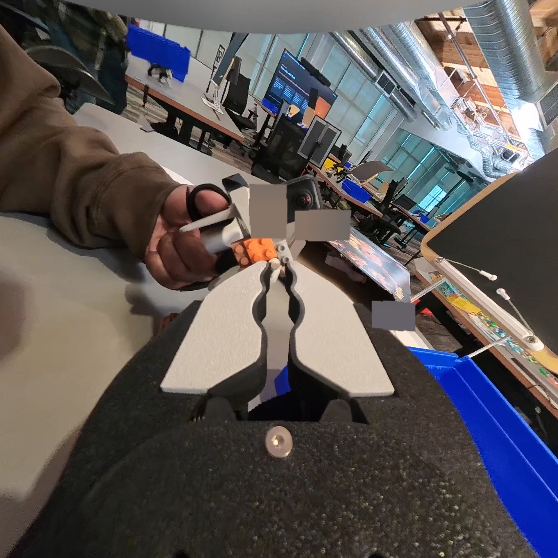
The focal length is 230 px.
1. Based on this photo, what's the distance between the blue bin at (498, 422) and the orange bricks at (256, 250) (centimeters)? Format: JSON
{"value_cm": 39.4}
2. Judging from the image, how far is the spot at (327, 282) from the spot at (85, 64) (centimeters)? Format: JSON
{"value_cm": 207.7}
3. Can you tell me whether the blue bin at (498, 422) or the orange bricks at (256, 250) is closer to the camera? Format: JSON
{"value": "orange bricks"}
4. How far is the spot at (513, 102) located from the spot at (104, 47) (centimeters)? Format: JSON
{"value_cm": 461.4}
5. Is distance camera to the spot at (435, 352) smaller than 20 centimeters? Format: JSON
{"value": false}
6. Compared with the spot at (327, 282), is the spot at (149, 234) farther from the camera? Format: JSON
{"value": true}
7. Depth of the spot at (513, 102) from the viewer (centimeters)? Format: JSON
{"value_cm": 312.2}
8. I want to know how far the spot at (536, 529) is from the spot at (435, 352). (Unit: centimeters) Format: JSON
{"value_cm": 19.9}
